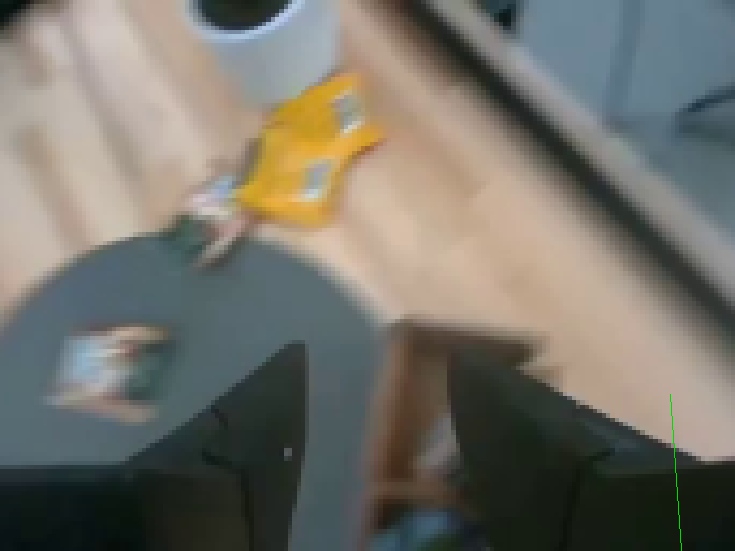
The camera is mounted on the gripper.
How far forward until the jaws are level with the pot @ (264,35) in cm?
25.9 centimetres

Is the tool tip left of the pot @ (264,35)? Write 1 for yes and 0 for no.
0

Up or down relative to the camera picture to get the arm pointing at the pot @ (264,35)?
up

